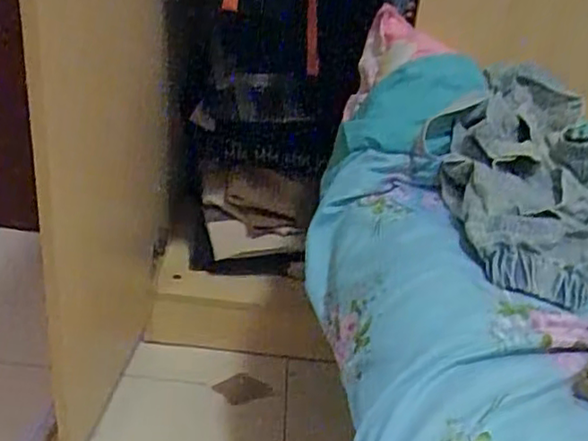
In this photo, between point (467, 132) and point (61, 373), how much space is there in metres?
0.782

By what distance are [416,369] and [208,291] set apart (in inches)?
27.53

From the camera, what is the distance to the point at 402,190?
2.534 ft

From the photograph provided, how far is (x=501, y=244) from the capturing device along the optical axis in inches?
24.39

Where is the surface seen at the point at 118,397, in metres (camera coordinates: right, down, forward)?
(-0.289, 0.292, 1.081)

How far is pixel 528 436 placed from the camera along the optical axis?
45.7 centimetres

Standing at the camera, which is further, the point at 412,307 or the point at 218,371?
the point at 218,371

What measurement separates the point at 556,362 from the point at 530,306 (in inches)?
3.11

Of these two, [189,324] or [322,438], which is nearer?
[322,438]

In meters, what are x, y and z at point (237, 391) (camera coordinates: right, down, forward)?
(-0.094, 0.283, 1.092)

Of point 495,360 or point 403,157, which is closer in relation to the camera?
point 495,360

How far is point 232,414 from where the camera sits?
1056 mm

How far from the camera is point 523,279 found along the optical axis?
61.4 centimetres

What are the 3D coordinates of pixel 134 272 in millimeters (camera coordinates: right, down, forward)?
(-282, 93, 1162)

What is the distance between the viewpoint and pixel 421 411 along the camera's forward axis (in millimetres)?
486

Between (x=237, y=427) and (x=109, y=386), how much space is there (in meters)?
0.233

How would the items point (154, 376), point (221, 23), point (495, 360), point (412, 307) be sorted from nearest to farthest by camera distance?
1. point (495, 360)
2. point (412, 307)
3. point (221, 23)
4. point (154, 376)

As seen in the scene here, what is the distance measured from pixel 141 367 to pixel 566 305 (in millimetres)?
732

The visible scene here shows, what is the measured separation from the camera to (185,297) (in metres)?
1.174

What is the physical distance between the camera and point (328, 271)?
736mm

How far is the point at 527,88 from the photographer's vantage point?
84.3 centimetres

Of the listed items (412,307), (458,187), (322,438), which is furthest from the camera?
(322,438)

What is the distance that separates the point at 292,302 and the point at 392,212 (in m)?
0.494
